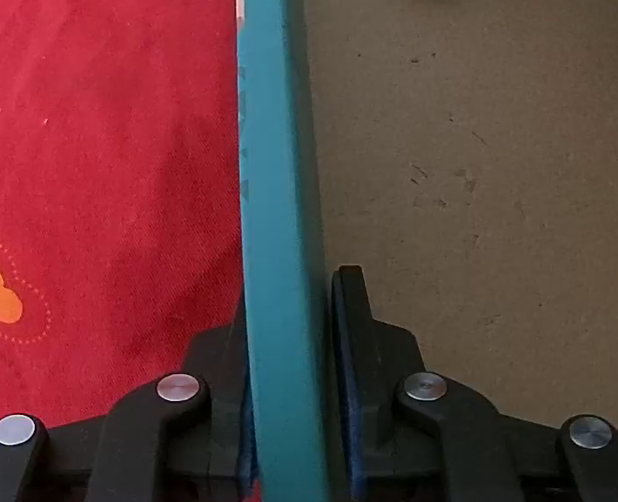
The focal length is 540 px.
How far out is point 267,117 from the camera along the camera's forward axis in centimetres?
9.3

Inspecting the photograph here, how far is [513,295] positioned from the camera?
141 mm

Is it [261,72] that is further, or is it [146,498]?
[261,72]

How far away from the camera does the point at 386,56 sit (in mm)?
151

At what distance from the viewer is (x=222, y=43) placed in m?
0.167

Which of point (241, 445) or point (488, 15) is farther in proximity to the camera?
point (488, 15)

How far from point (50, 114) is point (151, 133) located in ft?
0.125

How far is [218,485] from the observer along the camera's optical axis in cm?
7.3

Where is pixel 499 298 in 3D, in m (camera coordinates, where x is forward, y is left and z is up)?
(0.140, -0.052, -0.015)

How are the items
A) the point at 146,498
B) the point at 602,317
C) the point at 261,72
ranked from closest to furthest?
the point at 146,498
the point at 261,72
the point at 602,317

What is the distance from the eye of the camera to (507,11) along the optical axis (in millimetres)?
153

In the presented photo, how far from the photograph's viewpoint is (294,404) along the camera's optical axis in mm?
82

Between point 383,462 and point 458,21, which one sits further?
point 458,21

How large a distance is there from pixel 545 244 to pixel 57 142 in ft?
0.505

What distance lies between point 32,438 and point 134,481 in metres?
0.019

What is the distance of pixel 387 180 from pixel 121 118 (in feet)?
0.281

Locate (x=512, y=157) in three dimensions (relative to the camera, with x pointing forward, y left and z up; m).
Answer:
(0.148, -0.060, 0.026)

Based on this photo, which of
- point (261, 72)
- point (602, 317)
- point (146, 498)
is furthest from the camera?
point (602, 317)

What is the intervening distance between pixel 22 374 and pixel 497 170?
0.156m

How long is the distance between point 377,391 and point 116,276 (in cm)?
10.0

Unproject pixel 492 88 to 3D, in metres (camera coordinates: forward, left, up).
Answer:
(0.150, -0.056, 0.048)

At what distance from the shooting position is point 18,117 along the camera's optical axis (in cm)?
16.1

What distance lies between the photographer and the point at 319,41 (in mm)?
153
